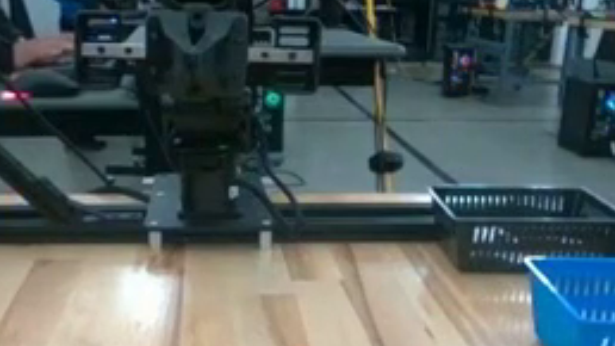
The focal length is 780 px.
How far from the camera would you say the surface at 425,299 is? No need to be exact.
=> 25 inches
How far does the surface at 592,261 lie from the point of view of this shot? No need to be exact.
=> 23 inches
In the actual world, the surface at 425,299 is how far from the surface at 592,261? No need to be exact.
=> 5 inches
